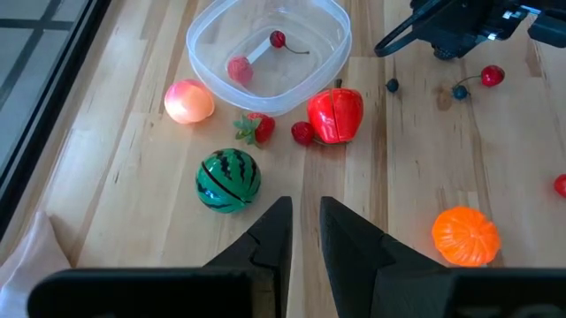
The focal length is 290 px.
Input: To set a block down between the peach ball located at (187, 102) and the cherry located at (279, 40) in the image, which side of the cherry located at (279, 40) should it go on, left or right?
A: right
B: left
Output: B
Input: Exchanging the striped green ball located at (228, 179) with the red pepper located at (336, 116), does the striped green ball located at (228, 179) travel toward the image's left or right side?
A: right
B: left
Output: A
Input: Someone behind the camera is looking at the peach ball located at (187, 102). Which way should they turn their head to see the cherry located at (279, 40), right or left?
A: right
B: left
Output: A
Input: After turning the picture upside down, would the red pepper located at (336, 116) end up nearer the bottom edge than the striped green ball located at (228, 179)?
A: yes
B: no
Output: A
